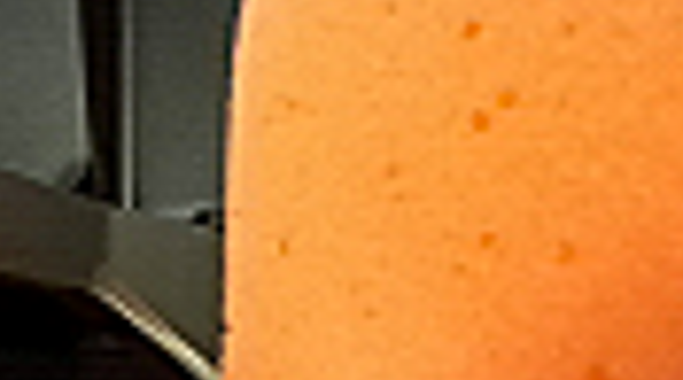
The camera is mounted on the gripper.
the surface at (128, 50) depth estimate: 20 in
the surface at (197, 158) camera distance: 19 in
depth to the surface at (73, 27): 19 in
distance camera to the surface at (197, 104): 19 in
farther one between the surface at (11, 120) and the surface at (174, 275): The surface at (11, 120)
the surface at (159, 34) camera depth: 20 in
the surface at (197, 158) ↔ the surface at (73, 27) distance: 5 in
